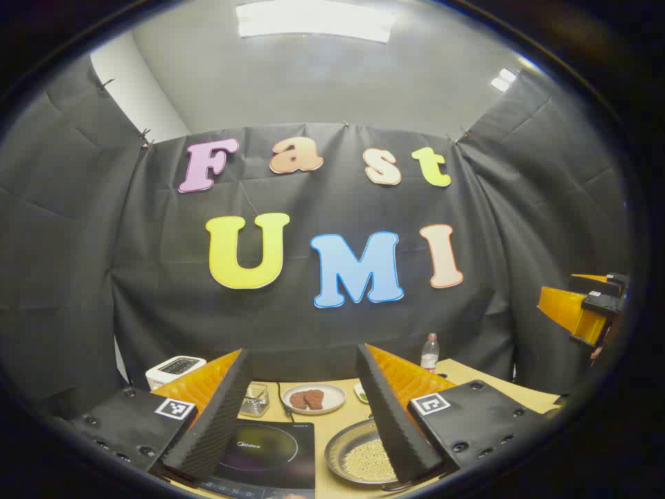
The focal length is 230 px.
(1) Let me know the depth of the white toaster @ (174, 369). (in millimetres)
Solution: That's 437 mm.
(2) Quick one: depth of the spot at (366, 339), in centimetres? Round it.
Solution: Looks like 82 cm.
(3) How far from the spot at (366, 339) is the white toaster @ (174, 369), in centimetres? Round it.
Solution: About 71 cm, straight-line.
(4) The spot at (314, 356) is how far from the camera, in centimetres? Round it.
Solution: 79 cm from the camera.
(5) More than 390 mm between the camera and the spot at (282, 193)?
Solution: Yes.
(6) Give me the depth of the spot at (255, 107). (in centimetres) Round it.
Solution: The depth is 201 cm.
